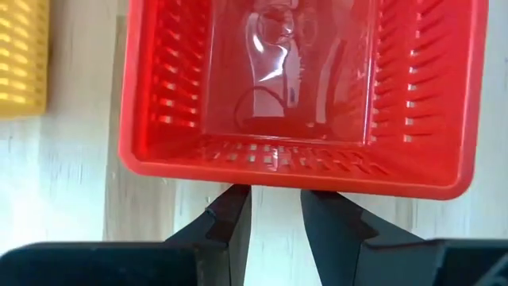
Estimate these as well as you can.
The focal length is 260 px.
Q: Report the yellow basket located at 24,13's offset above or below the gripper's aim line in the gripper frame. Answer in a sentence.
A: Move the gripper 7.6 centimetres up.
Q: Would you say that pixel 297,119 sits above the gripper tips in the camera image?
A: Yes.
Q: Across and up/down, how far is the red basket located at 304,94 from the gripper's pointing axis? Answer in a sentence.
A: Shift 1.8 centimetres right and 3.2 centimetres up.
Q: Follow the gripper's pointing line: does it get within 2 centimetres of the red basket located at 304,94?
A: no
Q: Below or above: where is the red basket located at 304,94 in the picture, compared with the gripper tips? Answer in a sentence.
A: The red basket located at 304,94 appears above the gripper tips in the picture.
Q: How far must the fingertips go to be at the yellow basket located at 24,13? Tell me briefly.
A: Estimated at 16.9 centimetres.
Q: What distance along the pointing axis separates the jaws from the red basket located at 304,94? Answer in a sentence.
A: That'd be 5.7 centimetres.
